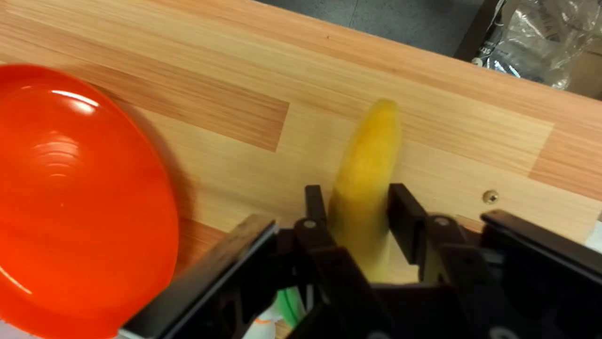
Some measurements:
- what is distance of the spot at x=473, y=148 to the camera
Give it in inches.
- 8 inches
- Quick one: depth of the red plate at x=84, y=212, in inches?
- 10 inches
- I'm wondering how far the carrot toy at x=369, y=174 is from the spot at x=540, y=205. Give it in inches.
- 5 inches
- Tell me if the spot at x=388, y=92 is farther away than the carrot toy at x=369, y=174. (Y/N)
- Y
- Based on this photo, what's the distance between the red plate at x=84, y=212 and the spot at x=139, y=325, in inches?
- 8 inches
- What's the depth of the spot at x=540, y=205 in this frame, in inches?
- 8 inches
